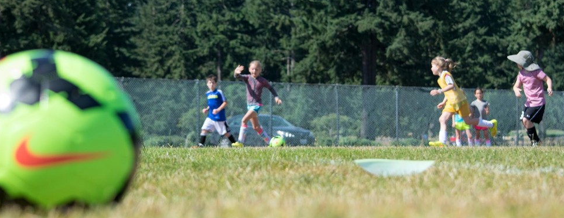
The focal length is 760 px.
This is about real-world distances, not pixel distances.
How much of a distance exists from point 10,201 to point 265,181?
2332mm

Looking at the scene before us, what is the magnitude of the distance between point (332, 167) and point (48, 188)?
344 cm

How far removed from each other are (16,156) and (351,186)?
96.0 inches

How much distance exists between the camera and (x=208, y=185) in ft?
17.6

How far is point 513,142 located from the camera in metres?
27.2

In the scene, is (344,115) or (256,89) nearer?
(256,89)

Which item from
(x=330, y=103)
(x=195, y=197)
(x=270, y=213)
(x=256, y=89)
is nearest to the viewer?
(x=270, y=213)

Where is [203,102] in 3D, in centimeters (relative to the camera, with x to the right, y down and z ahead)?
(-209, -16, 2022)

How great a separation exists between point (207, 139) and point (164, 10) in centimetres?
4366

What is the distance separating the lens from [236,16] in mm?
59925

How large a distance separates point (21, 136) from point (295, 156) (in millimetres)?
4897

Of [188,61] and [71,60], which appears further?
[188,61]

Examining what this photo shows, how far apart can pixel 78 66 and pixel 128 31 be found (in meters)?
55.9

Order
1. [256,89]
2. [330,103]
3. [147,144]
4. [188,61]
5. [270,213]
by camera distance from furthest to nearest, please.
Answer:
1. [188,61]
2. [330,103]
3. [147,144]
4. [256,89]
5. [270,213]

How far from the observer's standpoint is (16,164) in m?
3.46

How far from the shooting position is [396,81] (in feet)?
144

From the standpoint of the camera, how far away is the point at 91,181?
3.55m

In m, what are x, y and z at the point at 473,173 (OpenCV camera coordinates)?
(1.53, 0.52, 6.10)

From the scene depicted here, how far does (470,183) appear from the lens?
5375mm

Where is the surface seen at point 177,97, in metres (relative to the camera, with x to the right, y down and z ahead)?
(-2.75, -0.30, 20.01)

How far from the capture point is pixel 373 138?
23573 mm

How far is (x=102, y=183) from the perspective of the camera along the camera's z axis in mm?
3613

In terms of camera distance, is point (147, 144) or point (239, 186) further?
point (147, 144)
